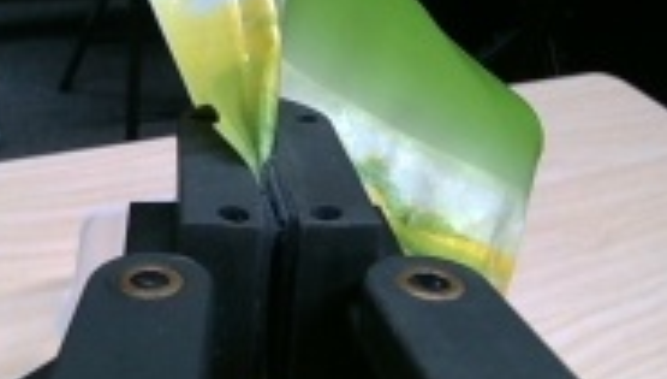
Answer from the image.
(1) Is point (236, 30) in front of point (456, 110), as seen from the camera?
Solution: Yes
(2) How much farther into the scene does point (452, 207) lie than point (84, 359), in cm?
Solution: About 8.3 cm
(3) From this vantage point, how far off is point (520, 167), in cm?
Solution: About 15.6 cm
(4) Work out how far point (549, 19) is from point (456, 110). Give it in cm.
Solution: About 157.7 cm
(5) Estimate the camera's range to point (549, 19). Give it in cm.
Solution: About 164.1 cm
(6) From where this photo was taken, how far away is point (593, 182), in cm?
Solution: About 64.3 cm
(7) Estimate, in the real 3D scene, the distance from point (84, 359) to point (593, 182). Give it in cm.
Solution: About 62.0 cm
